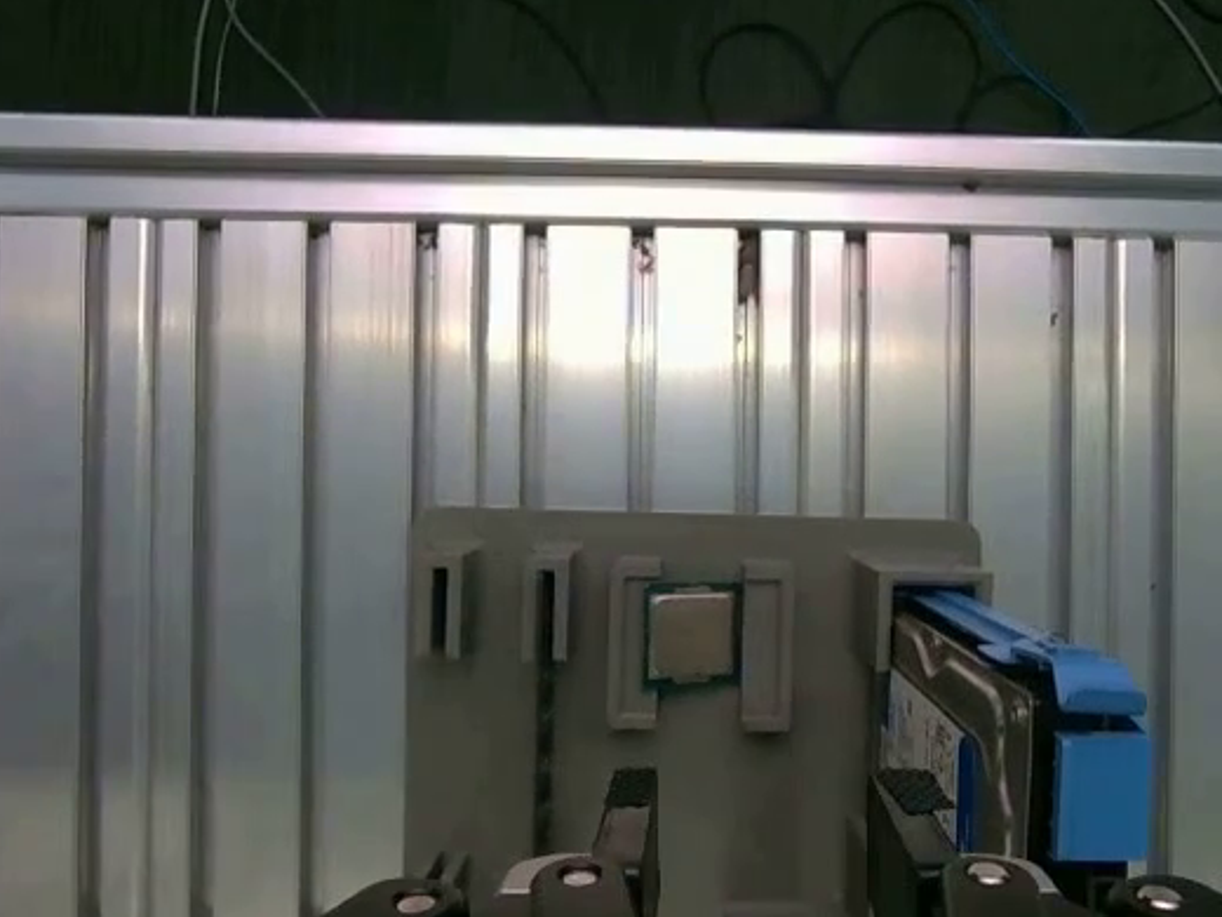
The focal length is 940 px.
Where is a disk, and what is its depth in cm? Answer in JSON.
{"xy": [978, 737], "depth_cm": 22.2}
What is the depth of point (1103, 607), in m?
0.355
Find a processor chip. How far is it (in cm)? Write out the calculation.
Location: (692, 633)
Opposite edges: (690, 588), (690, 683)
Size in the image = 683 − 588 = 95 px
Actual size ≈ 3.3 cm
Distance from the camera = focal length × actual size / size in the image = 940 × 3.3 / 95 = 32.7 cm
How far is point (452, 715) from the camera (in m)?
0.336
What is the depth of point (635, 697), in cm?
32.9
